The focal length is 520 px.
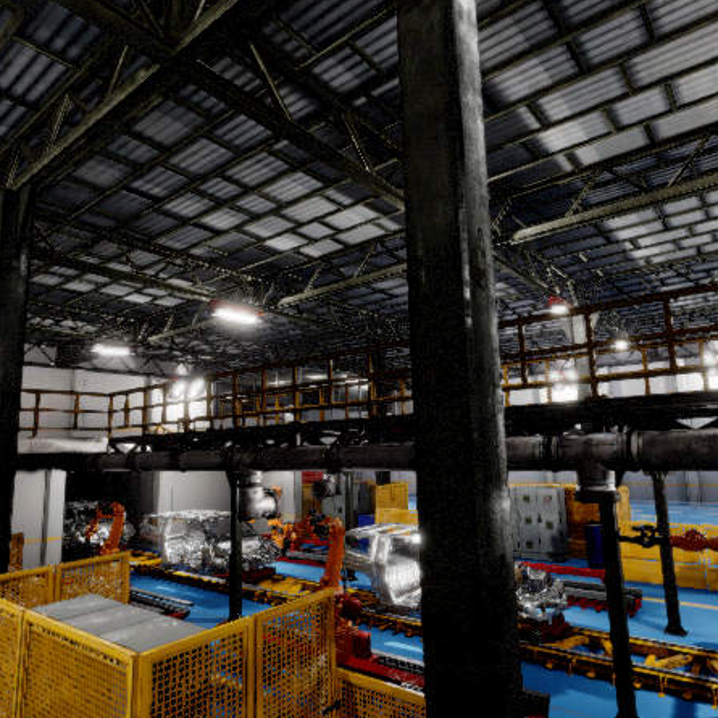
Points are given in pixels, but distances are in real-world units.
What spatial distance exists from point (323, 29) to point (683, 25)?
4897 mm

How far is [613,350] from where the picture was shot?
10570 mm

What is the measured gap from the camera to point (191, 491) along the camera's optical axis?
71.0ft

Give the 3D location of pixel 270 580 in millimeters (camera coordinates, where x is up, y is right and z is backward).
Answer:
(-6056, -2400, -14139)

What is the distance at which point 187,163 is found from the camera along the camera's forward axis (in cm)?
1024

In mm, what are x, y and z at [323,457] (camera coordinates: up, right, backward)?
(-1802, -629, -9411)

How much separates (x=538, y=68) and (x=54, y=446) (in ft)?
48.4

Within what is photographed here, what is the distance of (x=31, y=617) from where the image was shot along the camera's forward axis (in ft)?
15.6

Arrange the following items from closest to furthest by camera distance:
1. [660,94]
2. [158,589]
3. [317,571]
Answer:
[660,94]
[158,589]
[317,571]

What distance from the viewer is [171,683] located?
3.82 m

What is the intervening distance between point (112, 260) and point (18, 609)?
1190 centimetres

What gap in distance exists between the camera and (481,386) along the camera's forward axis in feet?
9.87

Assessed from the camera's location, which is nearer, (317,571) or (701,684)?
(701,684)

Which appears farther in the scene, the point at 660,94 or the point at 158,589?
the point at 158,589

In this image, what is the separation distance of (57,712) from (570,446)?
19.7ft

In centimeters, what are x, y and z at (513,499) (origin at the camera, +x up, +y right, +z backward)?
(-457, 505, -1645)

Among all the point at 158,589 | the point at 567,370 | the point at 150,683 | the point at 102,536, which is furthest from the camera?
the point at 567,370

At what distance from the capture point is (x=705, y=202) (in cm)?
1204

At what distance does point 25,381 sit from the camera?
25017 mm

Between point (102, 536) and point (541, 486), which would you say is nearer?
point (541, 486)

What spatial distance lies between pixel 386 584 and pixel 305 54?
932cm

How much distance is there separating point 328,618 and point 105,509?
10601 millimetres

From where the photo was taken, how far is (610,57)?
750 cm
